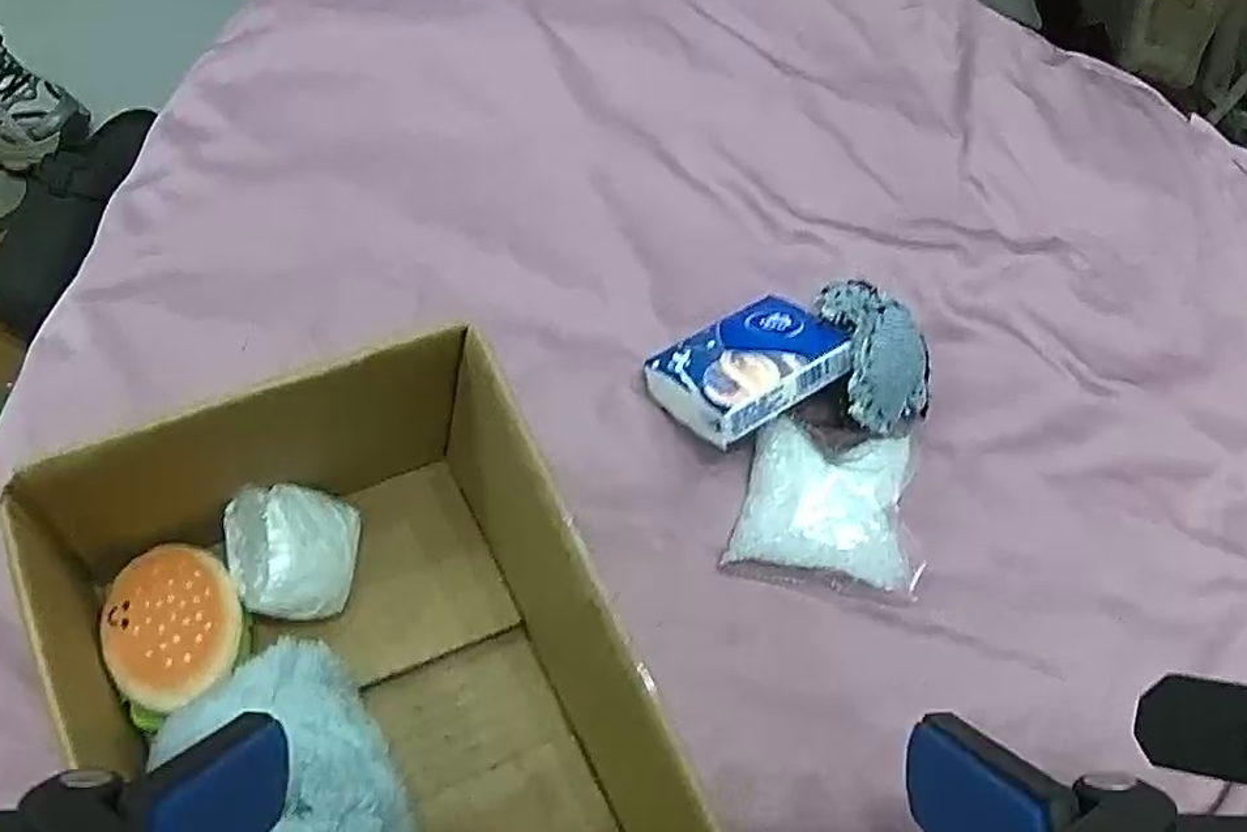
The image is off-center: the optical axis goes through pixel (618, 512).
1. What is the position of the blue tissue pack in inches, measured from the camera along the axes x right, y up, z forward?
(2.7, 2.2, 15.1)
